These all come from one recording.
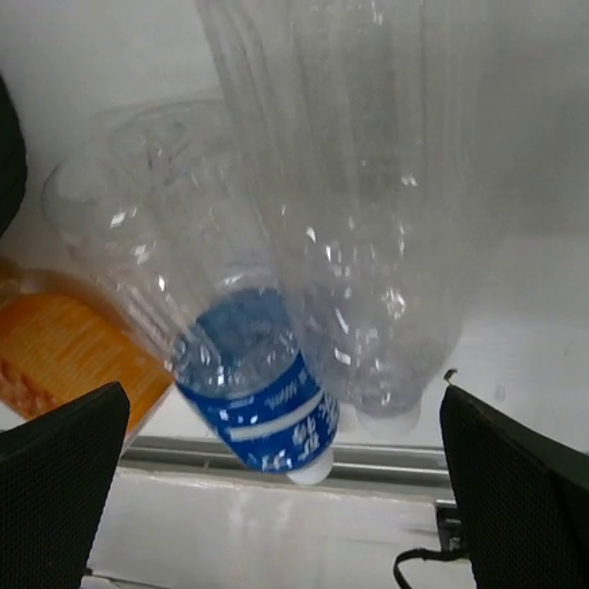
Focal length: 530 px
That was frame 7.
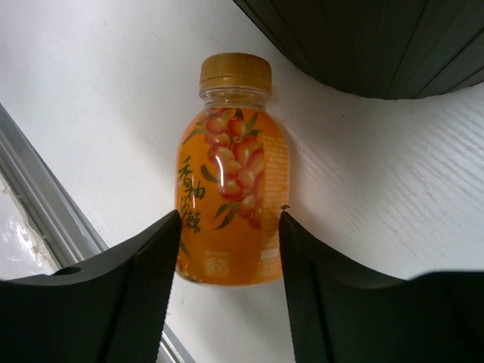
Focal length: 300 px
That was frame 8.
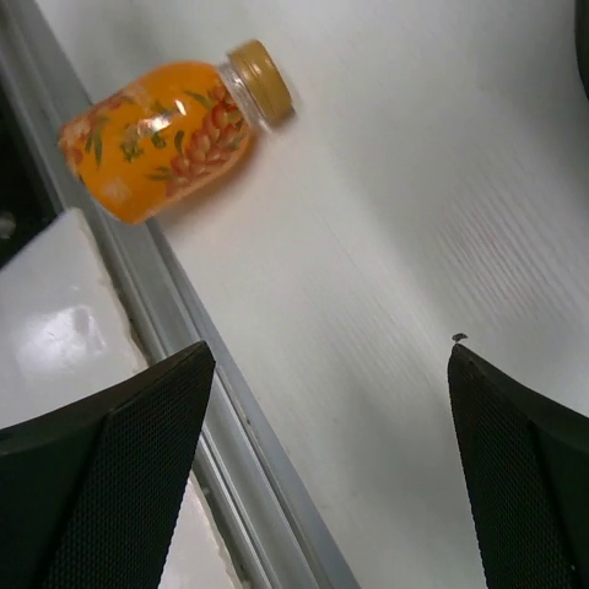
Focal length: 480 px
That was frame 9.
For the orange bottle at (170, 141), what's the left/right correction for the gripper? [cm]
Left by 8 centimetres.

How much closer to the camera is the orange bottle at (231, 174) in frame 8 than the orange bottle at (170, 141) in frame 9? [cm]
10 centimetres.

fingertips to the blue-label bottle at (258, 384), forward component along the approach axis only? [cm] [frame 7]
4 centimetres.

